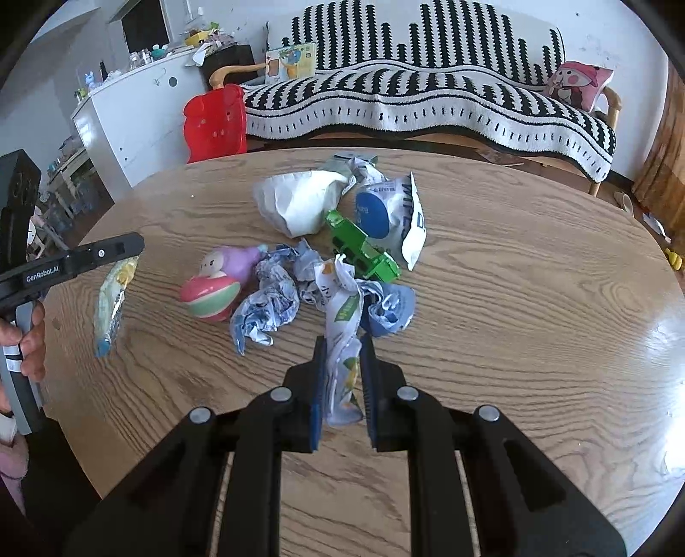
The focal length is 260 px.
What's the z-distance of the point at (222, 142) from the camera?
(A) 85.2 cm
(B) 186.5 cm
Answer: (A) 85.2 cm
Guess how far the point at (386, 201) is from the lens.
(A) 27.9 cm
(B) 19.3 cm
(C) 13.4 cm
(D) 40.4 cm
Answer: (B) 19.3 cm
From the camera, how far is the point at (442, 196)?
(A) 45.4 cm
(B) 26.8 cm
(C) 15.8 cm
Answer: (B) 26.8 cm
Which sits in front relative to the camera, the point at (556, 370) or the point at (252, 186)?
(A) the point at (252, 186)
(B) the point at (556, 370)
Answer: (B) the point at (556, 370)
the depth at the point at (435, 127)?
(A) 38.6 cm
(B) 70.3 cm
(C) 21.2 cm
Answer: (B) 70.3 cm
